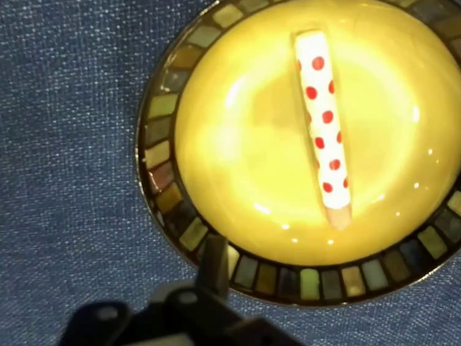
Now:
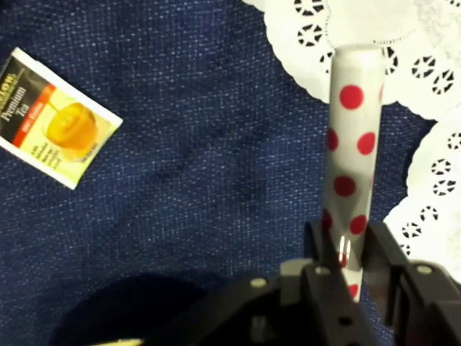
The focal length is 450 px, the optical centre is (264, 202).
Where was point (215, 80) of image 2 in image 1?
out of view
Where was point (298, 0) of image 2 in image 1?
out of view
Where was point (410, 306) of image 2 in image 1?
on the gripper
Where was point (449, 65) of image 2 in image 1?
out of view
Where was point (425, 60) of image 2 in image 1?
out of view
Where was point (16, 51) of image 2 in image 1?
out of view
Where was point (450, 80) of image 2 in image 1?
out of view
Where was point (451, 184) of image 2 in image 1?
out of view
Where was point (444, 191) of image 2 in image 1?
out of view
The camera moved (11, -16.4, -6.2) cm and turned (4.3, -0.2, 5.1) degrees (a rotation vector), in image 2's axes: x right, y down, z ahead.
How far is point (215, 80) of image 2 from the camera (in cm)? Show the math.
Same point in image 1: out of view, so can't triangulate
Depth by eye ~ 24.6 cm
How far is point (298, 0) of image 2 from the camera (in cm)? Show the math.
Same point in image 1: out of view, so can't triangulate
Depth by eye ~ 22.9 cm
